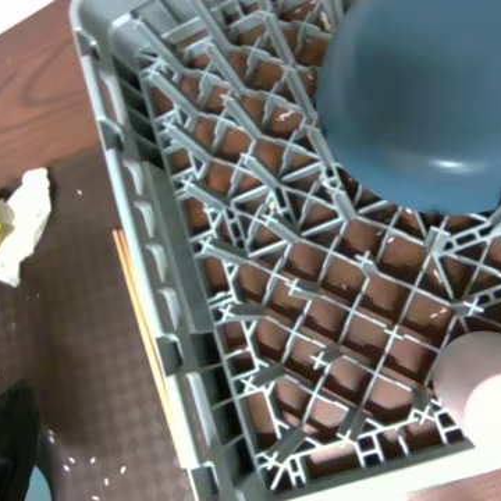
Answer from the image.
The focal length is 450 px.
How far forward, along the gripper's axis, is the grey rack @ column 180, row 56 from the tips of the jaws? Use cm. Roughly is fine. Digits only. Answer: 43
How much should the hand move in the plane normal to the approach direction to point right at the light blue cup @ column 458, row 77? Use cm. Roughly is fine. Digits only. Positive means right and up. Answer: 12, 5
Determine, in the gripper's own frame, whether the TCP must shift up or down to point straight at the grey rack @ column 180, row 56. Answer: up
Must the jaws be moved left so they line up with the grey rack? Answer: yes
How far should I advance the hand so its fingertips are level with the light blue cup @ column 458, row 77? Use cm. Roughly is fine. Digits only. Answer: 25
